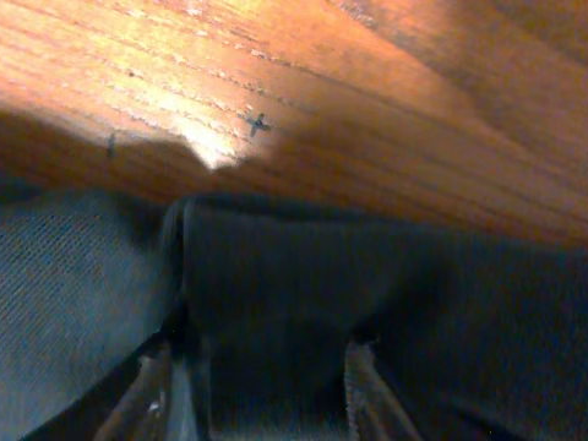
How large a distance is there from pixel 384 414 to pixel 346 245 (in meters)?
0.040

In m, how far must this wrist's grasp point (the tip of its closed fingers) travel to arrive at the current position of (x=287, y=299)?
0.017

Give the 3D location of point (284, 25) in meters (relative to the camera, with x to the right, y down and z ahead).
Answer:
(-0.002, -0.046, 0.093)

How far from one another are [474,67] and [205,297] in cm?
8.4

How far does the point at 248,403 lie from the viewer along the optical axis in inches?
3.89

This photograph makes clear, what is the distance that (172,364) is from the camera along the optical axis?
94 mm

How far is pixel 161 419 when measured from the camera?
8.3 centimetres

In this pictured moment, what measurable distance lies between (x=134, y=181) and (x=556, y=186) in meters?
0.105

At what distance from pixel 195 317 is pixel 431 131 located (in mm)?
74

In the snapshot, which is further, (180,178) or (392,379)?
(180,178)

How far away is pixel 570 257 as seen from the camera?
0.102 metres

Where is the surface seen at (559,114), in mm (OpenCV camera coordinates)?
(61, -25, 98)

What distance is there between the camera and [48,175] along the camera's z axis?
10.1cm

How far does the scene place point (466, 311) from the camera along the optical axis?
10.1 cm

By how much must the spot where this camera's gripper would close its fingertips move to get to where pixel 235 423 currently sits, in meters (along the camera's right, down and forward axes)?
(-0.006, 0.016, 0.004)

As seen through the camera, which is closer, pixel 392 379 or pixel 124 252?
pixel 392 379

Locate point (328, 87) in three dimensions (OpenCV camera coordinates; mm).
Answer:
(8, -32, 96)

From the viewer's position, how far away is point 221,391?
98 millimetres

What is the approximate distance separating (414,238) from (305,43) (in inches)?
2.10

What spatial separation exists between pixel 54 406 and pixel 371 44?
0.385 feet

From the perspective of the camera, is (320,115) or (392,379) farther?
(320,115)

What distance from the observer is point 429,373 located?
10.2cm

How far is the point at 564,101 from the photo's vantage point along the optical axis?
0.097 m

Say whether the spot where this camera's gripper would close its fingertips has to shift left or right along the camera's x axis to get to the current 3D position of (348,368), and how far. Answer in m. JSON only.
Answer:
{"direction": "right", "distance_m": 0.022}
